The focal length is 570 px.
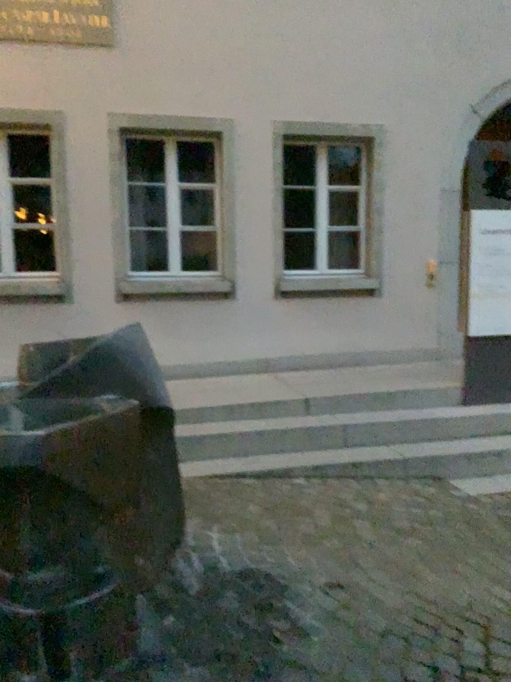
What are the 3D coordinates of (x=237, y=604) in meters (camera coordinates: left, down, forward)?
(0.07, 1.02, 2.15)

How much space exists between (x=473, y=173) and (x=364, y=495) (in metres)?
2.63

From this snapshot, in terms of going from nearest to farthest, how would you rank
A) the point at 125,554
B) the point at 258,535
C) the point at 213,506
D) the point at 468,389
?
the point at 125,554 < the point at 258,535 < the point at 213,506 < the point at 468,389

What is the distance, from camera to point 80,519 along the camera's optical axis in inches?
72.8

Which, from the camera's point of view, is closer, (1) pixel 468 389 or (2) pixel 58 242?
(1) pixel 468 389

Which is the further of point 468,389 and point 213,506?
point 468,389

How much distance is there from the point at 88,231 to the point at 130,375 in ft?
10.7

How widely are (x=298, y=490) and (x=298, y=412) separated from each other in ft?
2.95

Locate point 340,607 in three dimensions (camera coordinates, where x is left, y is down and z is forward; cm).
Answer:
(-34, 107, 222)

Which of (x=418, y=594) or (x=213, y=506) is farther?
(x=213, y=506)

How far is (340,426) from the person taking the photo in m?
4.12

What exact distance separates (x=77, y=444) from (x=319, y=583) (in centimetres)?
127

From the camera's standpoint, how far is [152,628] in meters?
1.98

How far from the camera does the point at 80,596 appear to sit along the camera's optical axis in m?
1.88

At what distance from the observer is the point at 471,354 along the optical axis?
4441 millimetres

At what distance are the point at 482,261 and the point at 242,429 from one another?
7.27 feet

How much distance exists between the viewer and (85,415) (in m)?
1.90

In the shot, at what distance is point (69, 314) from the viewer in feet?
16.2

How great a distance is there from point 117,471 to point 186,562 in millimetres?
764

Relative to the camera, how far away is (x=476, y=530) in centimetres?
304

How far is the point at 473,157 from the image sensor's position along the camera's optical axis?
4.40 m

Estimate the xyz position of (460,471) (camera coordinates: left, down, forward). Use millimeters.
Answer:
(-1371, 918, 3787)

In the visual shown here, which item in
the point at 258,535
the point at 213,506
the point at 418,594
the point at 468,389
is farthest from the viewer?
the point at 468,389
